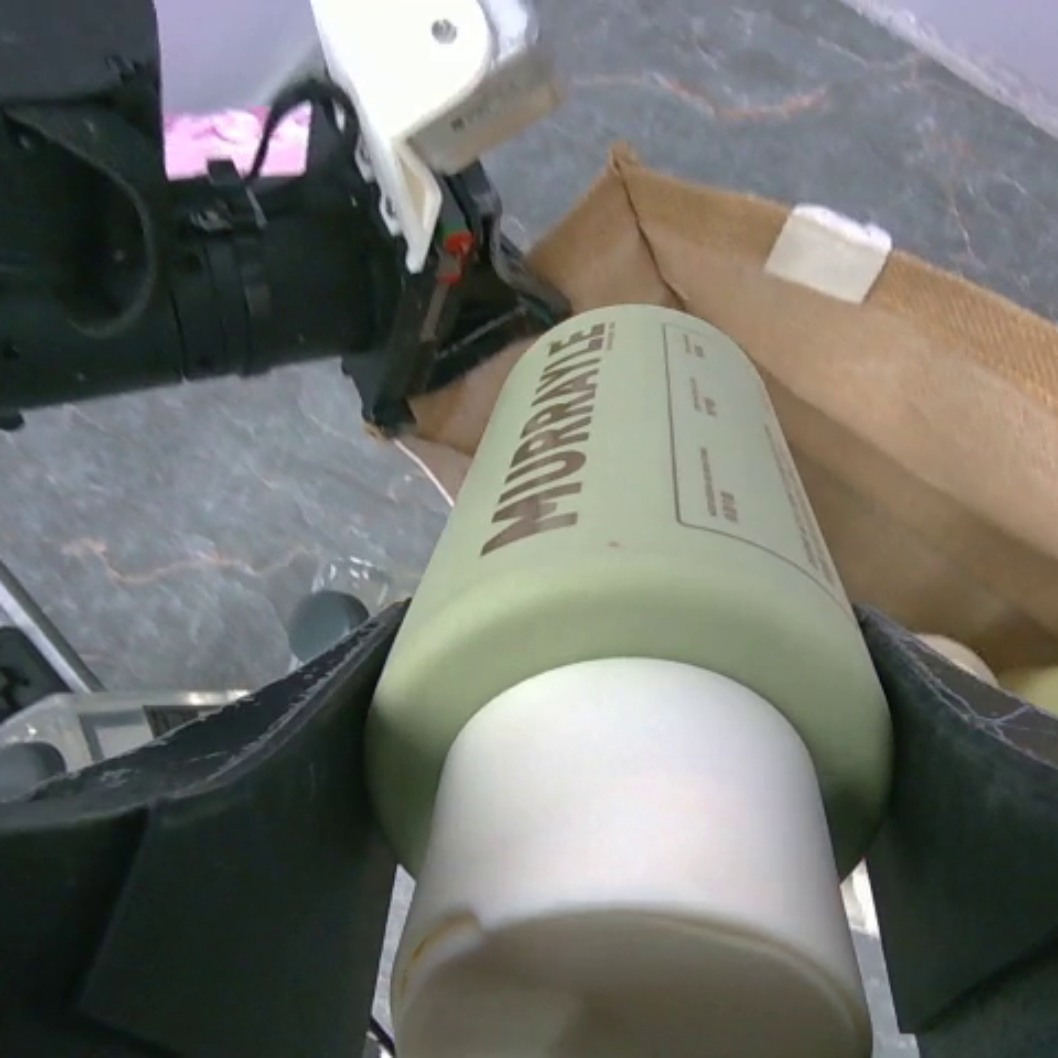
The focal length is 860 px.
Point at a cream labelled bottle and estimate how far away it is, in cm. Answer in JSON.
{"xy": [629, 726], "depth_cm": 9.0}
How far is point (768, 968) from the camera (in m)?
0.076
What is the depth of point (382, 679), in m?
0.107
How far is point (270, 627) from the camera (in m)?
0.587
